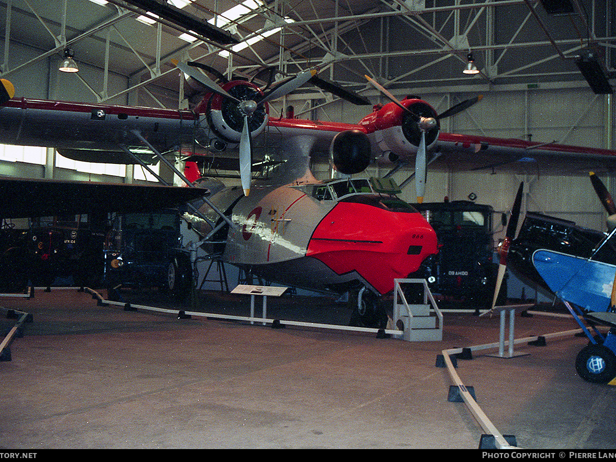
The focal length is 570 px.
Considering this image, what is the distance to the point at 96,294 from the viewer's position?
13.4m

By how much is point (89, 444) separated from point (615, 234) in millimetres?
5647

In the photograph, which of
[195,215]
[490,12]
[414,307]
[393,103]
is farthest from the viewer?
[490,12]

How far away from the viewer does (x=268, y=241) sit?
10.8 meters

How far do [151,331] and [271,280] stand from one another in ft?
11.5

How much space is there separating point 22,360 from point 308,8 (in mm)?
18761

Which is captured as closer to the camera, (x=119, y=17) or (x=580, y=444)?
(x=580, y=444)

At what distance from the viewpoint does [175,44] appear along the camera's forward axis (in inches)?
848

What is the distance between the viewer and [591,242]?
673 cm

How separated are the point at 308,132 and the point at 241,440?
871 centimetres

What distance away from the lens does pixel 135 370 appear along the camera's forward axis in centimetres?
592

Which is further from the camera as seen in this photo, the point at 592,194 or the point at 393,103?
the point at 592,194

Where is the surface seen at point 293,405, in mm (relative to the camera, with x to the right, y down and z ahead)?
(-122, 1446, 4702)

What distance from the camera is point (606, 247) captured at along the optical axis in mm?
6150

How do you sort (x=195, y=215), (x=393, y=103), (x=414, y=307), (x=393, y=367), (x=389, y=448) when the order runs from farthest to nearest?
(x=195, y=215)
(x=393, y=103)
(x=414, y=307)
(x=393, y=367)
(x=389, y=448)

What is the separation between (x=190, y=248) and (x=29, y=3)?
1061cm

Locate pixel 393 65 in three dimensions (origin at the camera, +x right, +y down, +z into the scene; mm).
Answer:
(3730, -7219, 24791)

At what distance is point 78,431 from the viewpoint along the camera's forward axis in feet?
12.4

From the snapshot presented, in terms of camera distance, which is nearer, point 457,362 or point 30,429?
point 30,429

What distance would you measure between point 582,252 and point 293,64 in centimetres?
1960

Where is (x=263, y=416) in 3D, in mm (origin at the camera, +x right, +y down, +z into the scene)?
(-339, 1414, 4318)

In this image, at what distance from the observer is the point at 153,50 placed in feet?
71.7

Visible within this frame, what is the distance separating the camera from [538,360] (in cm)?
719
